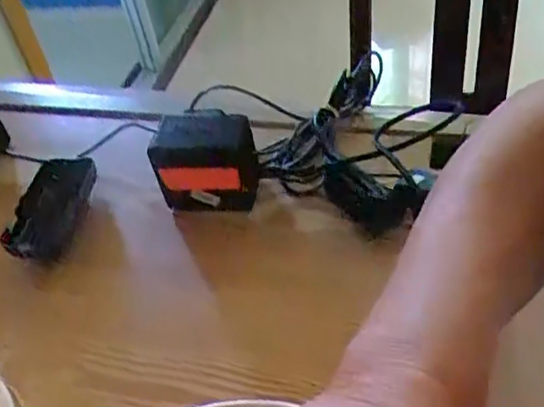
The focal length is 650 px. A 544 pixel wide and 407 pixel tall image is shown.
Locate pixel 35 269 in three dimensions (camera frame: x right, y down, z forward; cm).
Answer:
(-19.2, 5.4, 53.7)

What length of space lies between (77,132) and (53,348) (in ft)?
0.96

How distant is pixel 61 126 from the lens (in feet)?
2.35

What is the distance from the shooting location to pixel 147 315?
20.08 inches

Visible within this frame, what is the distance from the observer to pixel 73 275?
0.54m

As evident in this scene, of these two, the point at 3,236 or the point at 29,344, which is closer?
the point at 29,344

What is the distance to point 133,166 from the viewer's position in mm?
609

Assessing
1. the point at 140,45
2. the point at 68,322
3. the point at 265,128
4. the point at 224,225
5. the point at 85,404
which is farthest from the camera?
the point at 140,45

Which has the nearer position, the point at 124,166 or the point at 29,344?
the point at 29,344

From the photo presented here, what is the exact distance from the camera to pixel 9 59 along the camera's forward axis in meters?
1.47

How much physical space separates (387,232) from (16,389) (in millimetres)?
296

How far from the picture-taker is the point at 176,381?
0.45 meters

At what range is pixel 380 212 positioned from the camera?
52.0cm

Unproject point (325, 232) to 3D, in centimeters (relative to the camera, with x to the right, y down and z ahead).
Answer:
(4.3, 2.4, 52.5)

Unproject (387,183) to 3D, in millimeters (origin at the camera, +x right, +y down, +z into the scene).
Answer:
(94, -16, 527)

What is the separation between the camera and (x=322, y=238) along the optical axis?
1.726 feet

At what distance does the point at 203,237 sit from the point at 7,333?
171mm

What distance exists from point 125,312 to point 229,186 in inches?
5.18

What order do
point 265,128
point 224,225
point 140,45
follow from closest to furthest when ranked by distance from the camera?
point 224,225
point 265,128
point 140,45

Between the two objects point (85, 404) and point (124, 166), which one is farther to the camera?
point (124, 166)

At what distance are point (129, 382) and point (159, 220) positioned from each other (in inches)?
6.41

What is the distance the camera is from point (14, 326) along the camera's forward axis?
50.2 cm

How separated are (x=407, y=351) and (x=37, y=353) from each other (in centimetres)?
34.0
